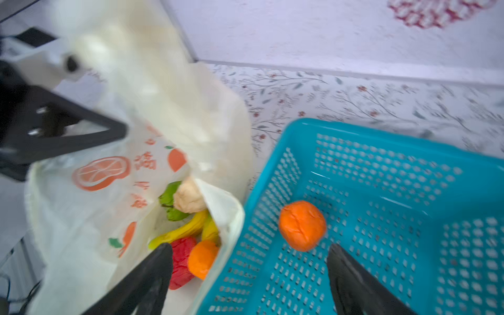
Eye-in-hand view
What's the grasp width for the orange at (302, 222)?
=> 6.5 centimeters.
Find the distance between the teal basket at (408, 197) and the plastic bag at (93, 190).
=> 42.0 centimeters.
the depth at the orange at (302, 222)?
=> 25.7 centimeters.
